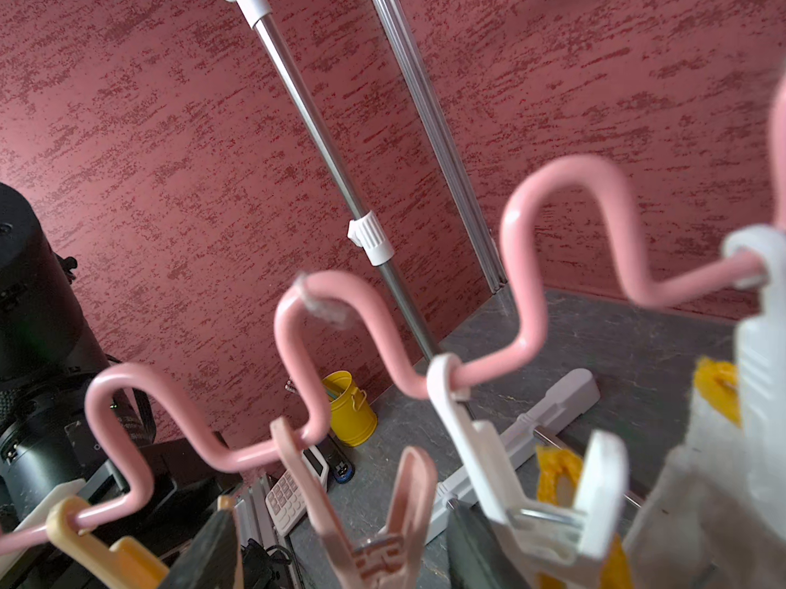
**Quick check: fingertips to the white plastic clip @ column 366, row 234, along the approach axis, how far, in cm? No need to be exact. Leave out the unit.**
32

**From the wrist camera, does the white plastic clip @ column 366, row 234 show up left or right of the gripper?**
right

